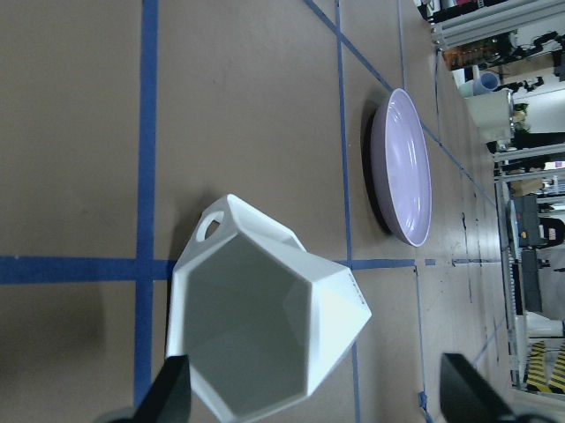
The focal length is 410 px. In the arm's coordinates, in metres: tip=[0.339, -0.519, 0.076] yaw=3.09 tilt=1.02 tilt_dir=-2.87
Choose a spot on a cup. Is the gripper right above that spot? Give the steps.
Cup: at (265, 345)
Spot straight below the gripper: (287, 356)
Gap right in the image: about 0.000 m
Gap up in the image: about 0.004 m
Image right, in the arm's axes = (cos(yaw), sin(yaw)) = (cos(3.09), sin(3.09)) = (-0.999, 0.052)
Image up, in the arm's axes = (-sin(yaw), cos(yaw)) = (-0.052, -0.999)
Move = gap right * image right + gap up * image up = 0.000 * (-0.999, 0.052) + 0.004 * (-0.052, -0.999) = (0.000, -0.004) m
Goal = tip + move = (0.339, -0.519) + (0.000, -0.004) = (0.339, -0.523) m
Length of the move = sqrt(0.000^2 + (-0.004)^2) = 0.004 m
Lined up (within 0.02 m)? 0.004 < 0.02, so yes
